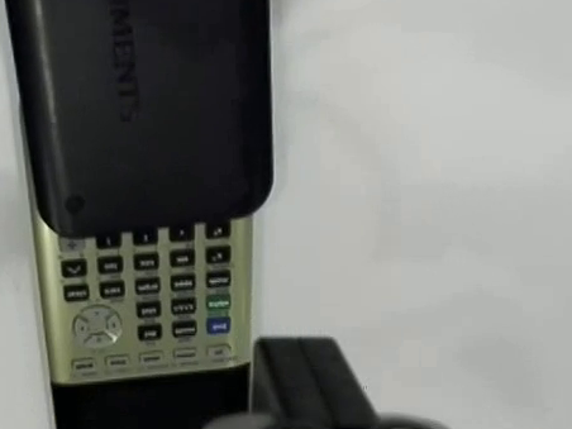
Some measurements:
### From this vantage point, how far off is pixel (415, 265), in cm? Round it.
approximately 39 cm

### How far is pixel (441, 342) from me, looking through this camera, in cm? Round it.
approximately 41 cm

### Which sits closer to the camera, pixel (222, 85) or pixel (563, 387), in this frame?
pixel (222, 85)

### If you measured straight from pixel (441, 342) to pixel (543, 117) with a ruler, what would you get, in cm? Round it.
approximately 10 cm

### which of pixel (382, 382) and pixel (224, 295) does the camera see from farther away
pixel (382, 382)

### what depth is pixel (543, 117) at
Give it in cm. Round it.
approximately 37 cm

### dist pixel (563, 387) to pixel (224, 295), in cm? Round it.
approximately 18 cm

